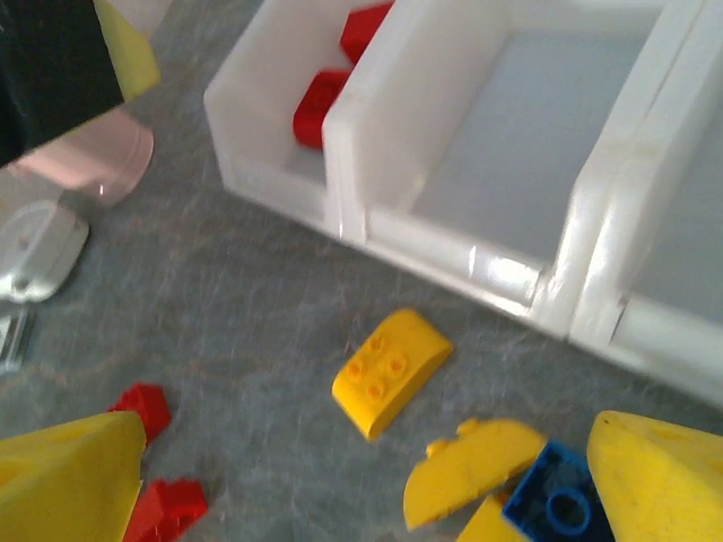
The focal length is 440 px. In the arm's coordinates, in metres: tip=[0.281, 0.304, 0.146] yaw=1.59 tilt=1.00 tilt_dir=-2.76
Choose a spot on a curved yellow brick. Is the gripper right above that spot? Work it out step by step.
Curved yellow brick: pixel (495, 451)
Spot straight below the gripper: (488, 453)
Offset right in the image ≈ 0.003 m
Offset up in the image ≈ 0.001 m
Image right, in the arm's axes = (cos(yaw), sin(yaw)) = (cos(1.59), sin(1.59)) = (-0.019, 1.000)
Image up, in the arm's axes = (-sin(yaw), cos(yaw)) = (-1.000, -0.019)
Move = offset right · image right + offset up · image up = 0.003 · (-0.019, 1.000) + 0.001 · (-1.000, -0.019) = (-0.001, 0.003) m
Goal = tip + move = (0.281, 0.304) + (-0.001, 0.003) = (0.280, 0.307) m
Distance to move = √((-0.001)² + 0.003²) = 0.003 m
Lined up (within 0.02 m)? 0.003 < 0.02, so yes
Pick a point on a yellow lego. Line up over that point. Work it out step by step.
Yellow lego: pixel (404, 349)
Spot straight below the gripper: (488, 453)
Offset right in the image ≈ -0.038 m
Offset up in the image ≈ 0.049 m
Image right, in the arm's axes = (cos(yaw), sin(yaw)) = (cos(1.59), sin(1.59)) = (-0.019, 1.000)
Image up, in the arm's axes = (-sin(yaw), cos(yaw)) = (-1.000, -0.019)
Move = offset right · image right + offset up · image up = -0.038 · (-0.019, 1.000) + 0.049 · (-1.000, -0.019) = (-0.048, -0.039) m
Goal = tip + move = (0.281, 0.304) + (-0.048, -0.039) = (0.233, 0.265) m
Distance to move = √((-0.048)² + (-0.039)²) = 0.062 m
Lined up before moving (within 0.02 m)? 0.062 ≥ 0.02, so no
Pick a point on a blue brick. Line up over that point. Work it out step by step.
Blue brick: pixel (556, 507)
Spot straight below the gripper: (488, 453)
Offset right in the image ≈ 0.023 m
Offset up in the image ≈ -0.017 m
Image right, in the arm's axes = (cos(yaw), sin(yaw)) = (cos(1.59), sin(1.59)) = (-0.019, 1.000)
Image up, in the arm's axes = (-sin(yaw), cos(yaw)) = (-1.000, -0.019)
Move = offset right · image right + offset up · image up = 0.023 · (-0.019, 1.000) + (-0.017) · (-1.000, -0.019) = (0.017, 0.023) m
Goal = tip + move = (0.281, 0.304) + (0.017, 0.023) = (0.298, 0.327) m
Distance to move = √(0.017² + 0.023²) = 0.029 m
Lined up before moving (within 0.02 m)? 0.029 ≥ 0.02, so no
